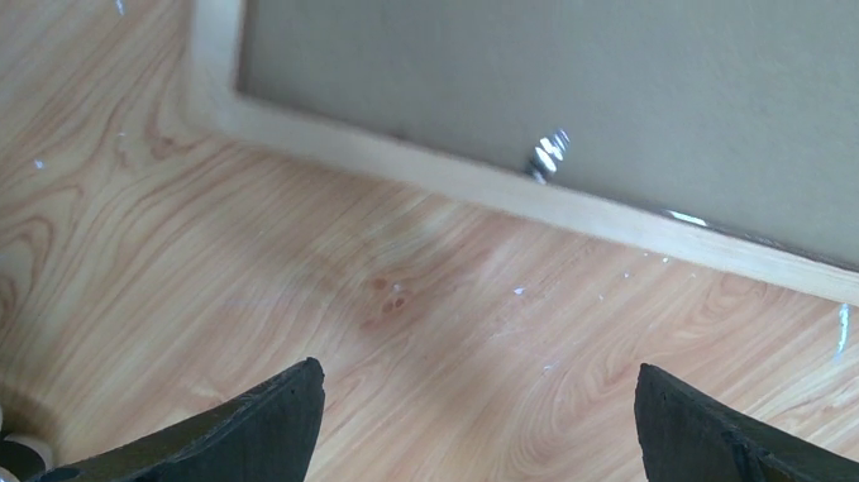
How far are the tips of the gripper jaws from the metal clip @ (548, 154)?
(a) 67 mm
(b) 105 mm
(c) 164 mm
b
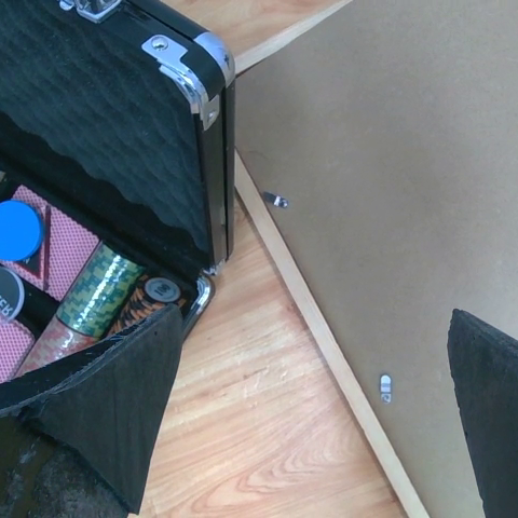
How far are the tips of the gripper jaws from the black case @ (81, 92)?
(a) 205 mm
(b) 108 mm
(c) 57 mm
a
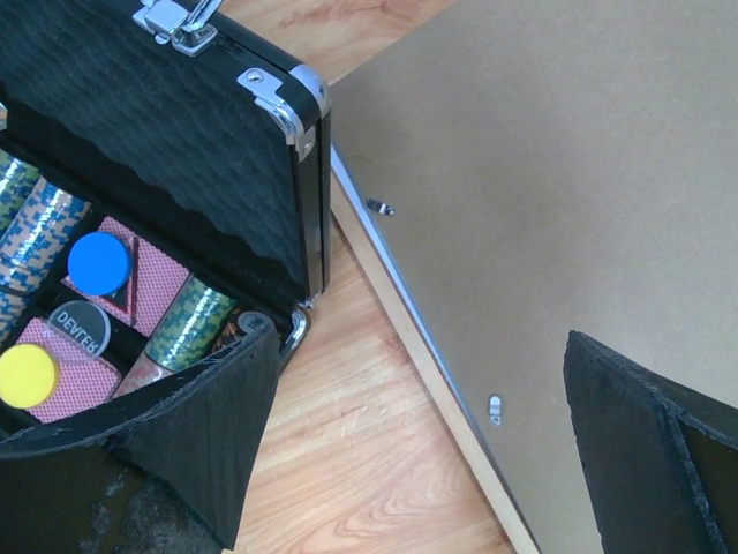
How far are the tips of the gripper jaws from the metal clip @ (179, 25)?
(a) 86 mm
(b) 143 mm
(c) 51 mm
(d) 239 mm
b
